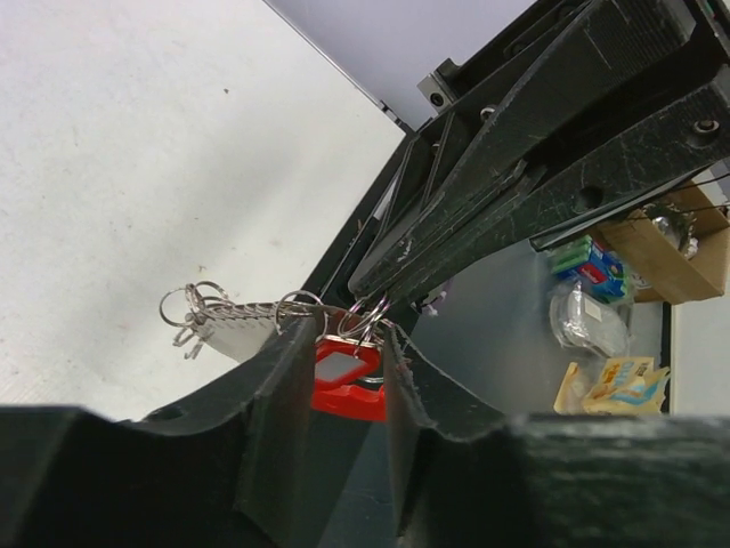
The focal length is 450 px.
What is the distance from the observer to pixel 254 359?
106 millimetres

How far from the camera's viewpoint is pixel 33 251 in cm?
42.1

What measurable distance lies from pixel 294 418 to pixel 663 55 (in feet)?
0.44

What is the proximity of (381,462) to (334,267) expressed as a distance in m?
0.25

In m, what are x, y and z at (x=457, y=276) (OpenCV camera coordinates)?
(0.150, -0.004, 0.709)

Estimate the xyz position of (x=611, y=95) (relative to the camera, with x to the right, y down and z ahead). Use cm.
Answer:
(7.5, -5.5, 13.3)

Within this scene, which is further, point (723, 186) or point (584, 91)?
point (723, 186)

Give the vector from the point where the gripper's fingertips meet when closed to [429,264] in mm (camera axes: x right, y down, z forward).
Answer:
(28, -22, 9)

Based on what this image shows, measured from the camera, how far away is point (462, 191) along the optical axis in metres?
0.15

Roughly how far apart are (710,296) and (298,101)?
0.83m

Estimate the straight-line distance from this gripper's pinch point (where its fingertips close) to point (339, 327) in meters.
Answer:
0.02

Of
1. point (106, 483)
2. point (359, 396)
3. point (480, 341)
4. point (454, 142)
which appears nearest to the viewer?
point (106, 483)

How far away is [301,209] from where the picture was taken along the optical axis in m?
0.60

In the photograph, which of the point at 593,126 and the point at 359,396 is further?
the point at 359,396

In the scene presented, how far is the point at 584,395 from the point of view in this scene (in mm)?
736

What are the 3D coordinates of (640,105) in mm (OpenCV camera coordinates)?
(83, -52, 133)

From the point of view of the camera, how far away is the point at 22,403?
38.3 centimetres

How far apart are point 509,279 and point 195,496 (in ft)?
2.52

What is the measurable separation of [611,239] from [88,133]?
2.753ft

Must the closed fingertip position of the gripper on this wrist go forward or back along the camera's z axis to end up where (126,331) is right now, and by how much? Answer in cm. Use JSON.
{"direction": "forward", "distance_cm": 29.1}

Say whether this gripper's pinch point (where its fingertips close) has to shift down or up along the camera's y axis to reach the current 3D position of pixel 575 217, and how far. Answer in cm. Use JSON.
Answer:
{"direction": "up", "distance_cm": 3.8}

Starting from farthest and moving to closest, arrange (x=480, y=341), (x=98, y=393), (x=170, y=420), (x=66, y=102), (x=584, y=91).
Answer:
(x=480, y=341)
(x=66, y=102)
(x=98, y=393)
(x=584, y=91)
(x=170, y=420)

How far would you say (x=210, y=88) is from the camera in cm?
58.5

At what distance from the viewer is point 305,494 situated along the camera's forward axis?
1.564 ft

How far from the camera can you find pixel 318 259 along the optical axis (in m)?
0.59

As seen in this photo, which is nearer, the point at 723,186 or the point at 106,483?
the point at 106,483

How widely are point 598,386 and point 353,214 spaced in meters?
0.46
